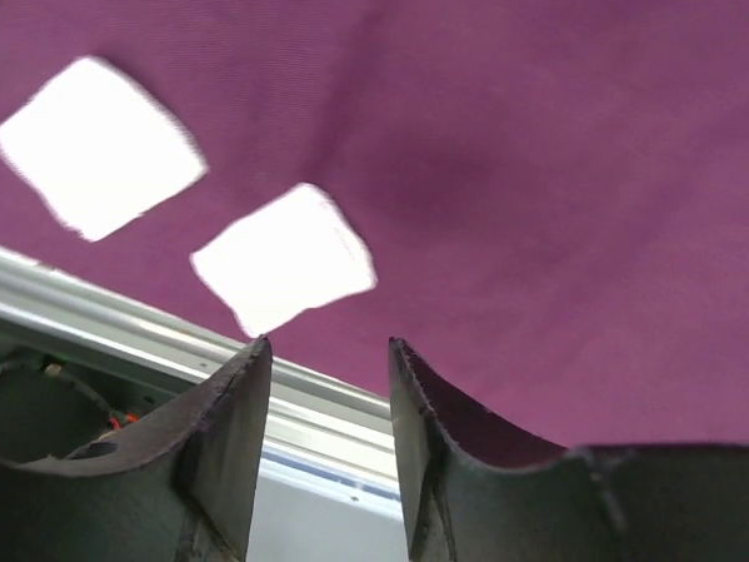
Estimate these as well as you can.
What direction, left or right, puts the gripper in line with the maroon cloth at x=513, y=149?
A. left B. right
B
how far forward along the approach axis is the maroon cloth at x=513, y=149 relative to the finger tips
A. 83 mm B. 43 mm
B
